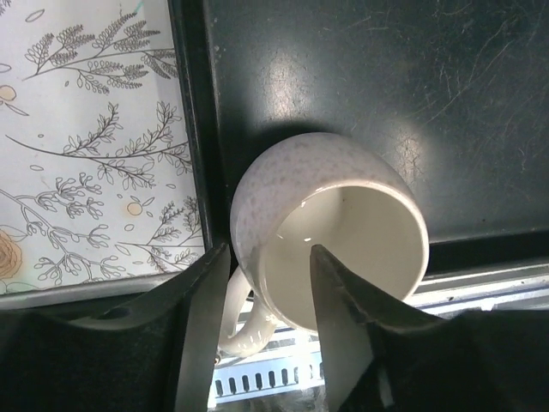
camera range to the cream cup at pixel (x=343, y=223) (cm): 21.5
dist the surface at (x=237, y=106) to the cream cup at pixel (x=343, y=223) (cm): 9.8
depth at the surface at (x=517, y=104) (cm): 22.0
